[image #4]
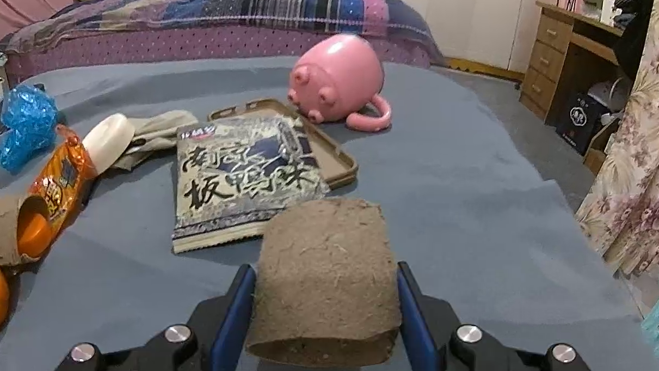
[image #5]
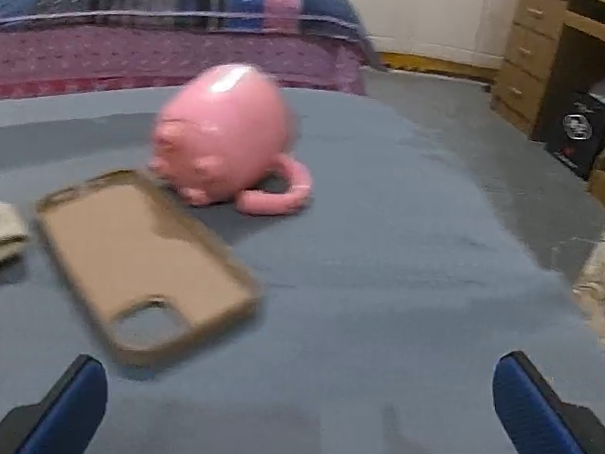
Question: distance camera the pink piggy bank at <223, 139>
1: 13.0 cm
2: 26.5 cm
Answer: 2

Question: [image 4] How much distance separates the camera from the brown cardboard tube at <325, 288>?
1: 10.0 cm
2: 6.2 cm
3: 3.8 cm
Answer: 1

